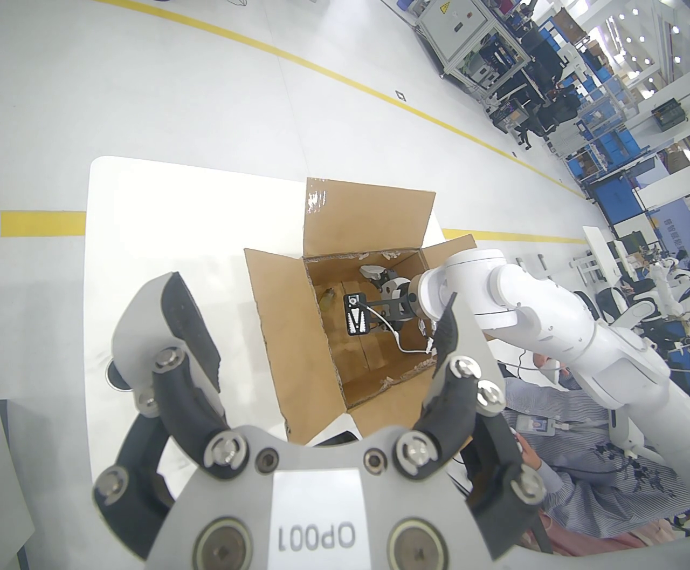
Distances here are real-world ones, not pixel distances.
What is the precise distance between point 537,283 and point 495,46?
585.2 centimetres

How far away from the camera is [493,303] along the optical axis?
0.981 feet

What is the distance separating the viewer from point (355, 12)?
304.7 centimetres

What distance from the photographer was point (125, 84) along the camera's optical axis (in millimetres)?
1185

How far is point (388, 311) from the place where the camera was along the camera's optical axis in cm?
41.3

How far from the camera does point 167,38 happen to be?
1410mm

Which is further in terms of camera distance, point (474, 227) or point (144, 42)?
point (474, 227)

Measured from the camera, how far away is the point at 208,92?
144.0cm

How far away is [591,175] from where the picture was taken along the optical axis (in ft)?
19.54

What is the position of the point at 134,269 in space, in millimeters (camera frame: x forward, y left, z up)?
(423, 327, 22)

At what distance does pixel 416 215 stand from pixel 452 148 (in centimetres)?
323.9

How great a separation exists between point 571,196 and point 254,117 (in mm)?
7546

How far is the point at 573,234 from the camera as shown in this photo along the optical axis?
5022 mm

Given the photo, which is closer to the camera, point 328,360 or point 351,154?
point 328,360

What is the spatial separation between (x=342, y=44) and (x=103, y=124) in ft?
8.27

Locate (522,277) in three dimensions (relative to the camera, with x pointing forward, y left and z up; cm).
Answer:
(29.5, -22.8, 0.6)

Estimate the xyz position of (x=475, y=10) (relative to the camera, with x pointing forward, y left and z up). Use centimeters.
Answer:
(325.8, -207.5, 381.7)

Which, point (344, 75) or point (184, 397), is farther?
point (344, 75)

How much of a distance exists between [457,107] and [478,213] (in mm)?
2111

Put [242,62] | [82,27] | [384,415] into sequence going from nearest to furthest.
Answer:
1. [384,415]
2. [82,27]
3. [242,62]

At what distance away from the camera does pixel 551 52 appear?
3655 mm

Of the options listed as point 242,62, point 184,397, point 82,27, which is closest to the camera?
point 184,397

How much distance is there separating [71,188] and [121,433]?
1088mm
